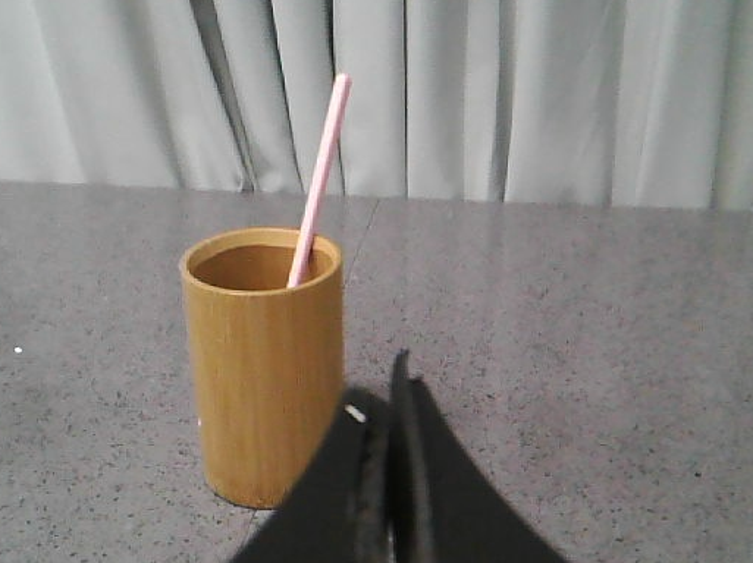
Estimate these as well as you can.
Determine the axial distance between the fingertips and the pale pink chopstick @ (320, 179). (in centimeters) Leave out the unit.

26.4

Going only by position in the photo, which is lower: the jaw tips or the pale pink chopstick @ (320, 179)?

The jaw tips.

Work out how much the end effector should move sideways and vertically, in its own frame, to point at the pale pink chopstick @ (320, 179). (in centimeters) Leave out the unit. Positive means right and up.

-3.2, -2.9

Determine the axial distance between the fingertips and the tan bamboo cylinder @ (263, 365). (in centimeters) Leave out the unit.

20.6

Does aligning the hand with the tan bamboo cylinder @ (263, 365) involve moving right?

No.

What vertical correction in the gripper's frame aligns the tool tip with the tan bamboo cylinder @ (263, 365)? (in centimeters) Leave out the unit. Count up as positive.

-10.6

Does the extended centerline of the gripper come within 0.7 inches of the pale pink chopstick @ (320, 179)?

No.

